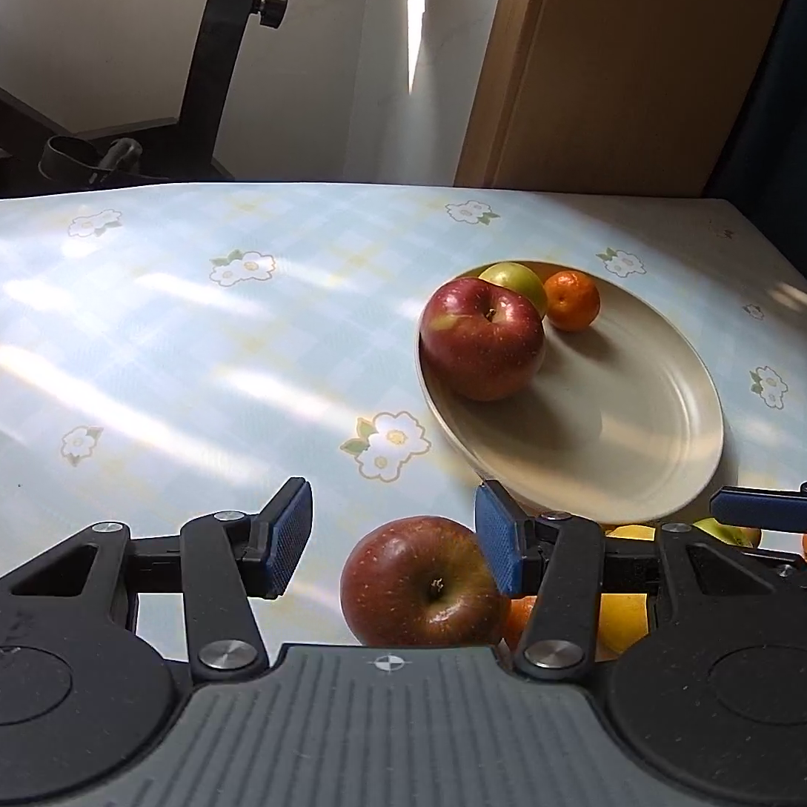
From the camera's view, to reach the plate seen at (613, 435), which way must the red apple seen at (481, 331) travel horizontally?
right

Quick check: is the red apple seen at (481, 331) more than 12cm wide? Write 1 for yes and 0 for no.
0

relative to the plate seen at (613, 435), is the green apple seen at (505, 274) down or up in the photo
up

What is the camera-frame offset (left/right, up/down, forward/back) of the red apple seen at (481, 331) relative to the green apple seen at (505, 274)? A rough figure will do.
left 2cm, down 4cm, back 6cm

